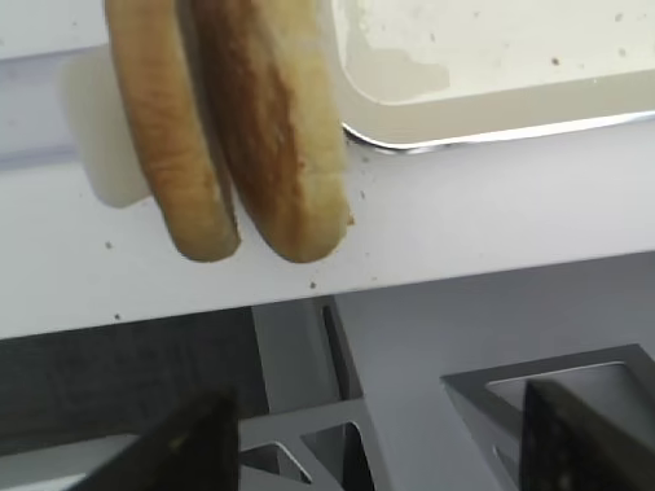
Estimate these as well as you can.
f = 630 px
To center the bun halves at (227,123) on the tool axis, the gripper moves 4 centimeters to the left and 5 centimeters up.
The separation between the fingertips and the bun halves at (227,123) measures 10 centimeters.
